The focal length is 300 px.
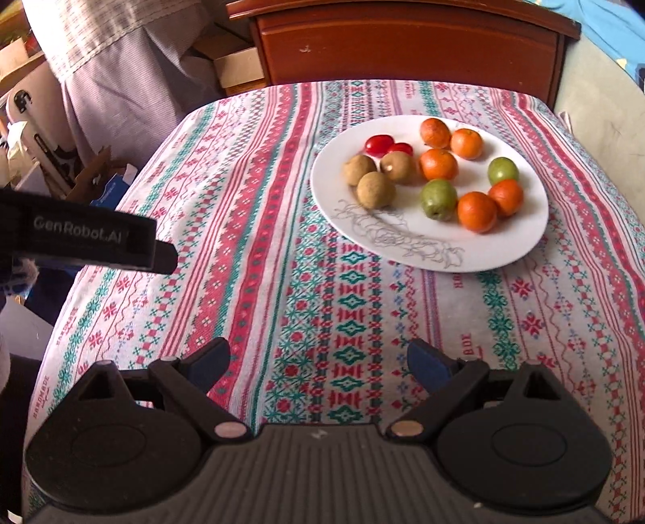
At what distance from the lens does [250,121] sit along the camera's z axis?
354mm

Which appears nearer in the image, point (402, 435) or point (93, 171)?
point (402, 435)

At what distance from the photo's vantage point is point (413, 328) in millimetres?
167

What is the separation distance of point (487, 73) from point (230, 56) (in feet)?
1.496

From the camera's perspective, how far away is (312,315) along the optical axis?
182 mm

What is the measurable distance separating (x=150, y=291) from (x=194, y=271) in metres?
0.041

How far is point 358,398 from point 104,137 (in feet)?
2.209

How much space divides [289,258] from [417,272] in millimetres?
89

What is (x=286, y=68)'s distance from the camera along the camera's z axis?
1.193ft

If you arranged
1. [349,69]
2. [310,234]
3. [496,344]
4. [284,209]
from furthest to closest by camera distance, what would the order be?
[349,69], [284,209], [310,234], [496,344]

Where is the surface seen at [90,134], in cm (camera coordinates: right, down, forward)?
(-49.1, -29.4, 45.8)

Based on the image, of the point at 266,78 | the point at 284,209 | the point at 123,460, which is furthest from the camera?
the point at 266,78

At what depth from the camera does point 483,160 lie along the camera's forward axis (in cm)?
24.0

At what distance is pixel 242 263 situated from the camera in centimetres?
21.5

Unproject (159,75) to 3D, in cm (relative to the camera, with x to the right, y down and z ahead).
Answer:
(-29.7, -36.6, 41.5)

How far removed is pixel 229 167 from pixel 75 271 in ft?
1.457

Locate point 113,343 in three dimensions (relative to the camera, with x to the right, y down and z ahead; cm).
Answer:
(-15.4, 5.5, 18.4)

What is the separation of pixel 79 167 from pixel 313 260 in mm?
785

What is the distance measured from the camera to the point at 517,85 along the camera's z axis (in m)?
0.301

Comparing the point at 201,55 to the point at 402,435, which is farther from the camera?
the point at 201,55

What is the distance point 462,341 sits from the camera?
156mm

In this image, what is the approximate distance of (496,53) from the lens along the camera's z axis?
27.4cm
